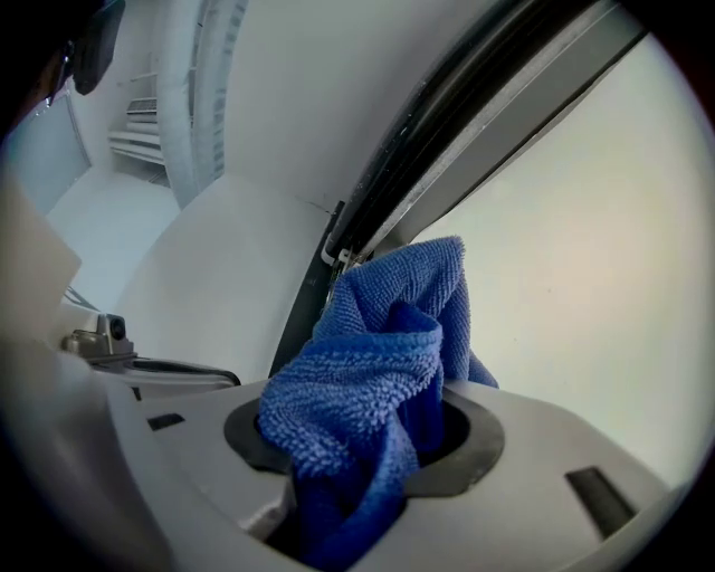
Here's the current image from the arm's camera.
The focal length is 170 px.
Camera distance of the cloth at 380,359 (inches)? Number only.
2.2
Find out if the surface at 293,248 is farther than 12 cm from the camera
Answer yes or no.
yes
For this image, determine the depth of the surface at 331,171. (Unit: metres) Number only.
0.239
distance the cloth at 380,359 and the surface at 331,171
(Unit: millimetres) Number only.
282
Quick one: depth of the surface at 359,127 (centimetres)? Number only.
17.7
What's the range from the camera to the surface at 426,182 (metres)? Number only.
0.087
